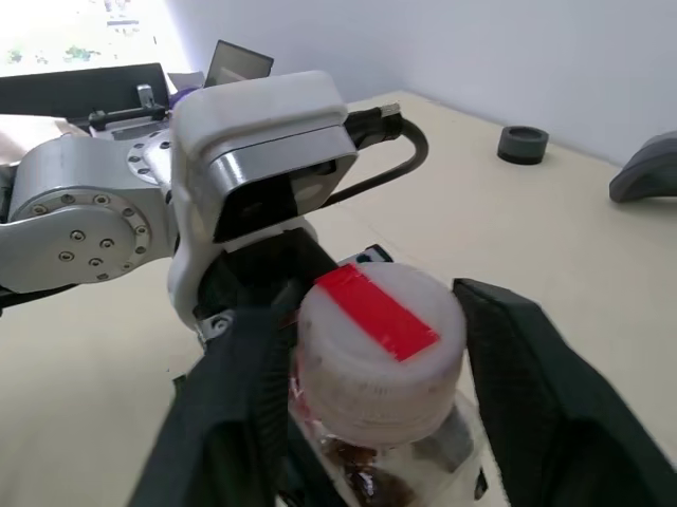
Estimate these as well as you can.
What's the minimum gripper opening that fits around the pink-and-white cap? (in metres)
0.036 m
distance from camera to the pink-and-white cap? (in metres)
0.089 m
